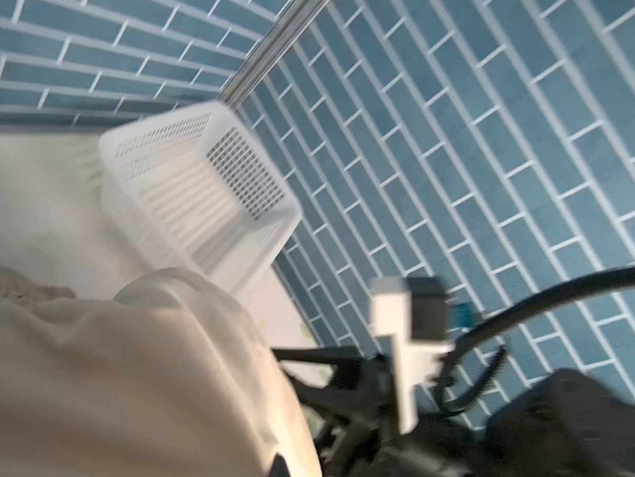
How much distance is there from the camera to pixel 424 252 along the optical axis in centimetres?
70.0

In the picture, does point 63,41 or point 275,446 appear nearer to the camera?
point 275,446

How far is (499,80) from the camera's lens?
1.955ft

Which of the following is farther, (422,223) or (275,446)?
(422,223)

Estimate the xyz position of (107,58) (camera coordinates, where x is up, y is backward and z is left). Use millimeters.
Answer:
(240, -477, 302)

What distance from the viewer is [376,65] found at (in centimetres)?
65.0

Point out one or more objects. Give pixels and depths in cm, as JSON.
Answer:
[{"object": "white perforated plastic basket", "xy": [247, 170], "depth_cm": 72.3}]

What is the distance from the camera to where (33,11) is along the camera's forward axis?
35.7 cm

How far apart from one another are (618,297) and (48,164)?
33.88 inches

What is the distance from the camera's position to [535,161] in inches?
23.71

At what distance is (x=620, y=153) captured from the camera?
565 mm

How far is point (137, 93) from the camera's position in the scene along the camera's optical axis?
585 millimetres

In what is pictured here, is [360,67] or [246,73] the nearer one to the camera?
[360,67]

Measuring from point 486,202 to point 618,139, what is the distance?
0.551ft

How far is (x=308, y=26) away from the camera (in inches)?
26.37

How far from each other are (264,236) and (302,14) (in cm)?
38.1

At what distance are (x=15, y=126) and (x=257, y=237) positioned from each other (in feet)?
1.378

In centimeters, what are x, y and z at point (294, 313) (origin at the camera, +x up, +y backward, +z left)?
(-15.6, -75.5, 5.6)
